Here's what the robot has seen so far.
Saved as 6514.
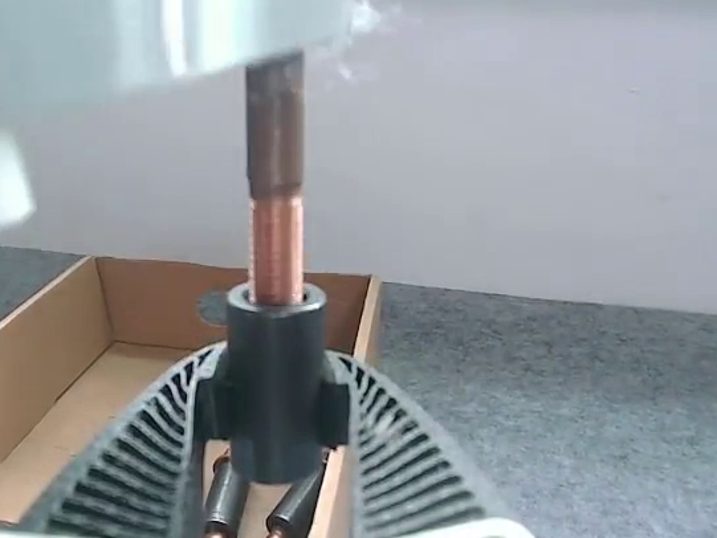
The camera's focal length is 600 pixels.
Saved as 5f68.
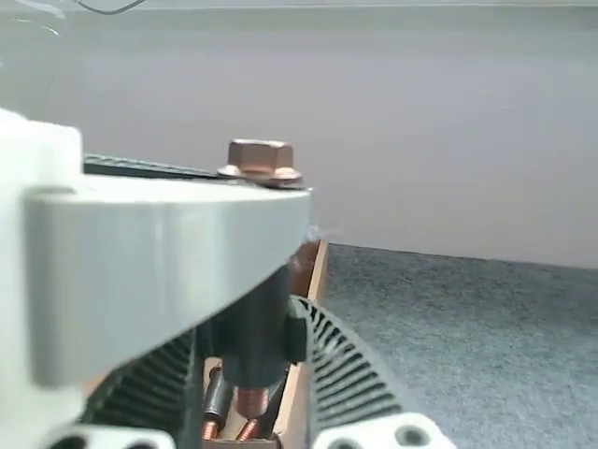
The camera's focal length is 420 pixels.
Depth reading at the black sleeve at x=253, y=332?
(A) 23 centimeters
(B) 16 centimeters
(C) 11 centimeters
(C)
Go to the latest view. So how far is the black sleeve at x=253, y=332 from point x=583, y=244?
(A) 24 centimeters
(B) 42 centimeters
(B)
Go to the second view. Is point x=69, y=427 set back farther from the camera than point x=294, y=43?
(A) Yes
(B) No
(B)
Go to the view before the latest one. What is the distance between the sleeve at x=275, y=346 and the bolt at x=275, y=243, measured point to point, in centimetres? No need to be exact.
2 centimeters
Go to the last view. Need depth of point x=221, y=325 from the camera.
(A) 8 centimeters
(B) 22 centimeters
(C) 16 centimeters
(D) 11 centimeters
(D)
